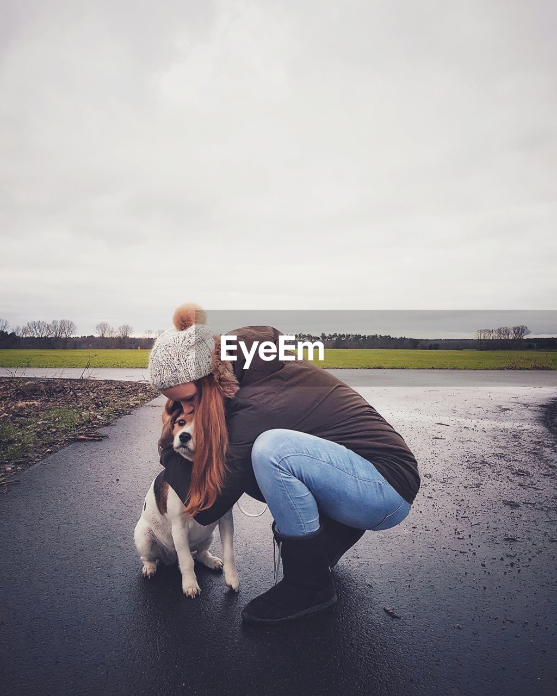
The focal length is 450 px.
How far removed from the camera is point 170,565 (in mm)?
3334

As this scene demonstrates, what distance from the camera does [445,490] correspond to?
4.84 metres

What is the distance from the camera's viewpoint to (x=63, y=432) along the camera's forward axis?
692 centimetres

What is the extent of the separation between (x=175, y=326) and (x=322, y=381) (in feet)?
3.27

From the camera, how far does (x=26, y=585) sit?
291 centimetres

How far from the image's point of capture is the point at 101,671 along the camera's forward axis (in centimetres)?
220

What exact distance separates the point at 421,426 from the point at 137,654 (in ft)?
22.6

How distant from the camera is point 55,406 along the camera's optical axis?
29.1 feet

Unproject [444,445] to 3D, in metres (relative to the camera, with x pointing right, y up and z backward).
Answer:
(2.57, -1.50, -6.93)

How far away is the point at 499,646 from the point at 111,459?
479cm

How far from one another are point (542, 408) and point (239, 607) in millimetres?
9882

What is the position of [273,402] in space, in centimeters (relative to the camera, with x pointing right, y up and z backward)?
(-3, -33, -272)

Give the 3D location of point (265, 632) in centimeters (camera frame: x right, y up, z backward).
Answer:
(-8, -162, -255)

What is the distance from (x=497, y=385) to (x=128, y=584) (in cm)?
1522

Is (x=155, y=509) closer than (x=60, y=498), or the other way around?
(x=155, y=509)

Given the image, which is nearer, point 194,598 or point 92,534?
point 194,598

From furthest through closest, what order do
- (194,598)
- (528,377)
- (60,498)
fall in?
(528,377)
(60,498)
(194,598)

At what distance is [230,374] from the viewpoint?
2.75 metres

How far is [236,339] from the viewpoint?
2814 mm

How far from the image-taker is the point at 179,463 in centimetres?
287

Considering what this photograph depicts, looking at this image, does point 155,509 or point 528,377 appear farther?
point 528,377

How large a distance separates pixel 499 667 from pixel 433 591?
690 mm

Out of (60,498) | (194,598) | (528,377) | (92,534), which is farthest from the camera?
(528,377)
